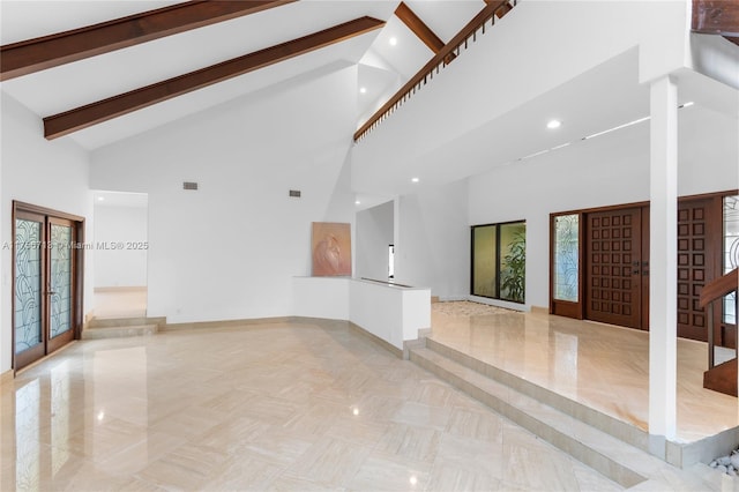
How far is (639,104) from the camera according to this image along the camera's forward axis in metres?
3.18

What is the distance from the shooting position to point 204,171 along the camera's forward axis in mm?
6898

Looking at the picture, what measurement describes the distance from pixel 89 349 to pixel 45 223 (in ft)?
6.45

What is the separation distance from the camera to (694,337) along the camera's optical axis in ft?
16.4

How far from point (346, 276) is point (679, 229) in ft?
18.5

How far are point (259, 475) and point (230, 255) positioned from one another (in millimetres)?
5236

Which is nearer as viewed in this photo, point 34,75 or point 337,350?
point 34,75

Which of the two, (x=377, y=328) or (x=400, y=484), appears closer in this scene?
(x=400, y=484)

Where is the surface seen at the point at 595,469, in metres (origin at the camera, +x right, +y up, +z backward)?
(1.54, -1.52, -2.46)

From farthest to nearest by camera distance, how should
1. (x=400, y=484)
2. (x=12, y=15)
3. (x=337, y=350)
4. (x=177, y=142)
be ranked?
(x=177, y=142), (x=337, y=350), (x=12, y=15), (x=400, y=484)

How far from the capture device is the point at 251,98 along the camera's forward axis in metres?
7.18

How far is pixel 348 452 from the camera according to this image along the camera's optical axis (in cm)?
266

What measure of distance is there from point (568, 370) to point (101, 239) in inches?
498

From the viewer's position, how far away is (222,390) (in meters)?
3.81

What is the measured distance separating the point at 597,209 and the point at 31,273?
8643 millimetres

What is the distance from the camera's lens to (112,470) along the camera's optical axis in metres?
2.42

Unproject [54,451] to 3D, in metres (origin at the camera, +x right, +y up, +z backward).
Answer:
(-2.31, -1.51, -2.65)

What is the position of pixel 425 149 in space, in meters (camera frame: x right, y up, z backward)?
(0.75, 1.30, -4.85)

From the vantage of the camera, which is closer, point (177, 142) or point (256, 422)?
point (256, 422)

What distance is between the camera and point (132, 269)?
1118 centimetres

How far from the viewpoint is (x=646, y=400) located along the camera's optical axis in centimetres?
292

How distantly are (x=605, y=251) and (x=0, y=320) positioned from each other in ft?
28.1

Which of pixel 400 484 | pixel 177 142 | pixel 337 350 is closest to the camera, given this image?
pixel 400 484
